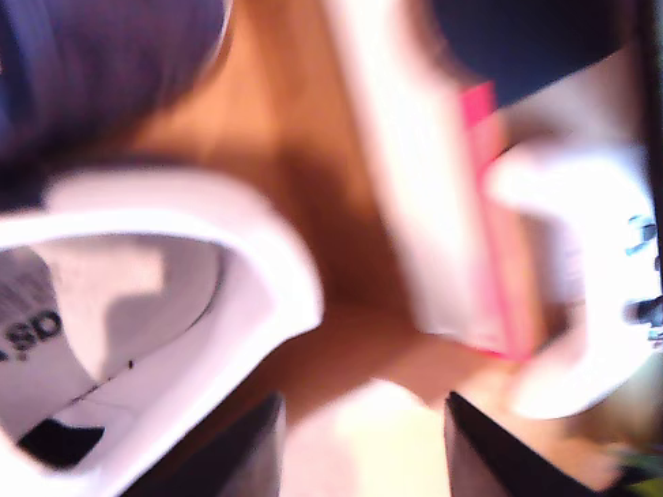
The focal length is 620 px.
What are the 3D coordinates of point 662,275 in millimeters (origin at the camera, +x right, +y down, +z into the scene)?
(125, 10, 230)

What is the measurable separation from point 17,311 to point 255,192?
9.9 cm

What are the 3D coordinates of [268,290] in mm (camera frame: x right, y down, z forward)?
(-18, 12, 174)

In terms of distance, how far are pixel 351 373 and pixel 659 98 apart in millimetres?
138

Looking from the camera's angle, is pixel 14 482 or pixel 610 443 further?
pixel 610 443

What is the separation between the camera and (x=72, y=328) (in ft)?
0.742

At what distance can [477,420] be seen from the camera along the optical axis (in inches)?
4.46

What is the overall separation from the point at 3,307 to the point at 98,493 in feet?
0.255

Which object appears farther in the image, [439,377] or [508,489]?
[439,377]

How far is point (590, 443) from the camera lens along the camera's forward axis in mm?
429

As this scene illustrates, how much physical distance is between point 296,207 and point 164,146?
6.1 centimetres

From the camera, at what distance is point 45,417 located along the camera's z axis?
0.714 ft

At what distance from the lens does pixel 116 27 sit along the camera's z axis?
0.176 metres

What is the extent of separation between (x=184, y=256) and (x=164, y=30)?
0.087 m

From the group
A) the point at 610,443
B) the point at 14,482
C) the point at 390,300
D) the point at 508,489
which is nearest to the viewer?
the point at 508,489

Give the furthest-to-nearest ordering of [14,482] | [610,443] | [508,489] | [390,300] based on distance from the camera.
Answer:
[610,443], [390,300], [14,482], [508,489]

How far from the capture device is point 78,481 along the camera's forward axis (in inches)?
6.76

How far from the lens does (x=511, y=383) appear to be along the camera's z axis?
36.6 centimetres

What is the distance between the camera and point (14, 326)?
0.215 meters

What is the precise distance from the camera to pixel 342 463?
1.020 ft

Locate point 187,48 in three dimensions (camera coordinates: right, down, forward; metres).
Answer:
(-0.045, -0.062, 0.198)

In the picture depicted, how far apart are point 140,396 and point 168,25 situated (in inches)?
4.49
